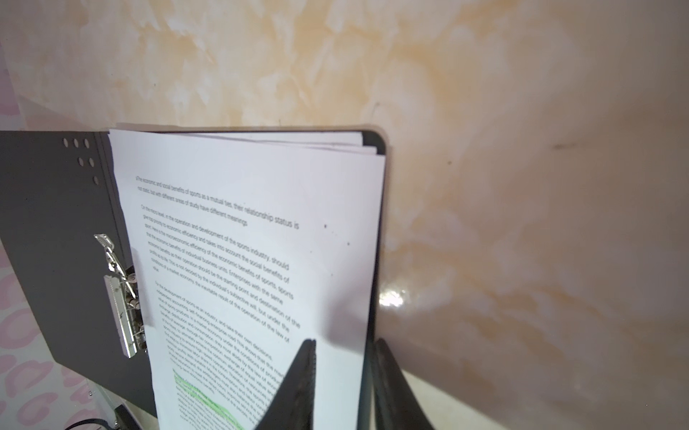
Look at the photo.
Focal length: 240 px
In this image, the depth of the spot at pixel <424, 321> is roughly 0.084 meters.
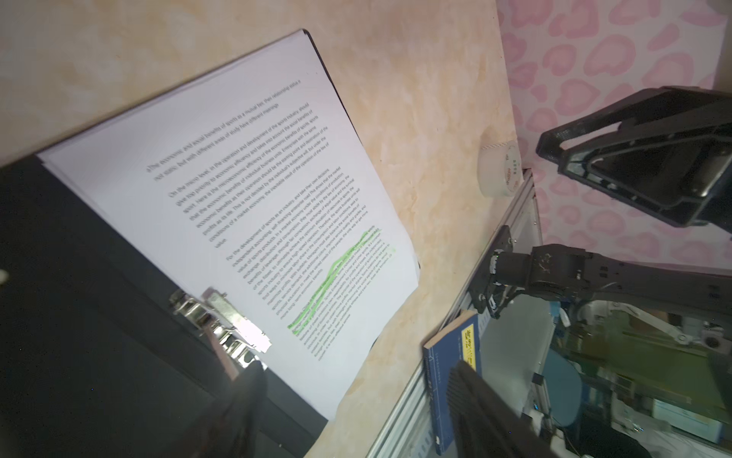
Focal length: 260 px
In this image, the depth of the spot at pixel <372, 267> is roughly 0.309 meters.
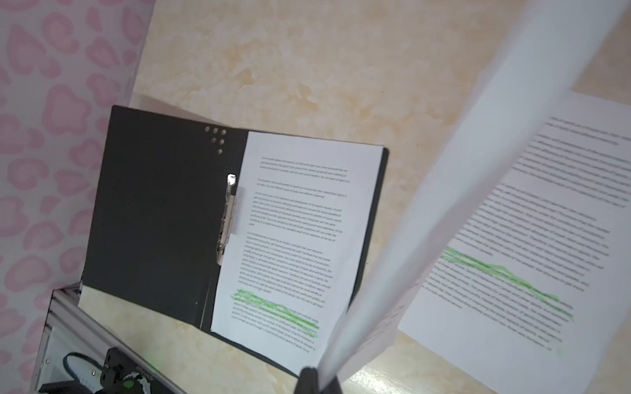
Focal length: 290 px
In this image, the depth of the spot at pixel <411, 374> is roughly 0.327 meters.
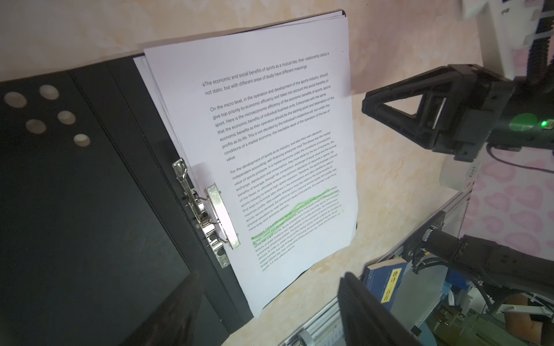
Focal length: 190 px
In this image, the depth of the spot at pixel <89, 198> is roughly 0.144 meters.
